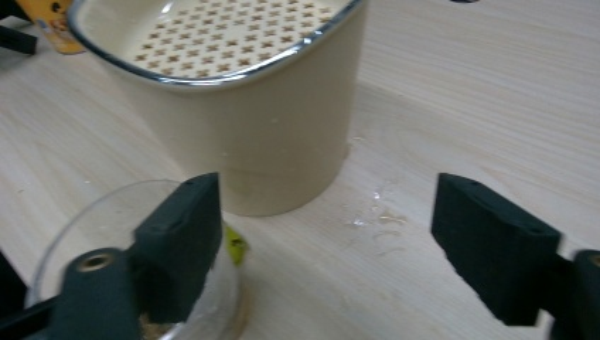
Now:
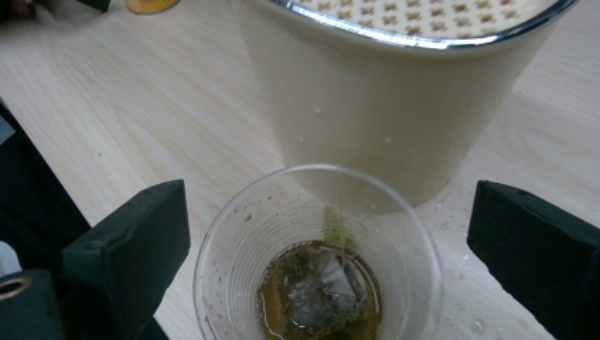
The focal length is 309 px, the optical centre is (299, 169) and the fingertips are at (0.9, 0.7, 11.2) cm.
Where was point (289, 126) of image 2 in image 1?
[169, 149]
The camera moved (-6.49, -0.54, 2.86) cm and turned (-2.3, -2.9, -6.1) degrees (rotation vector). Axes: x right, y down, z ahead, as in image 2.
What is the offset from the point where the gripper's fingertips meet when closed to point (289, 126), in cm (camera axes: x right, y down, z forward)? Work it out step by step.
In image 1: (169, 149)
Lens distortion: small
Corrected for the turn = (169, 149) rotated by (2.3, 2.9, 6.1) degrees = (190, 124)
Shift in x = 190 - 289 = -99 px
Pixels from centre = 190 - 299 = -109 px
Depth = (focal length * move right - pixels from centre * move ahead) / shift = (309 * (-6.49) - (-109) * 2.86) / (-99) = (-2005.41 - (-311.74)) / (-99) = -1693.67 / (-99) = 17.1 cm
Right of the camera = (x - centre x) * depth / focal length = (289 - 299) * 17.1 / 309 = -0.6 cm
Down from the camera = (y - centre y) * depth / focal length = (126 - 169) * 17.1 / 309 = -2.4 cm
Offset = (right, down, depth) - fingertips = (-0.6, -2.4, 17.1) - (0.9, 0.7, 11.2) = (-1.5, -3.1, 5.9) cm
Between the fingers? no
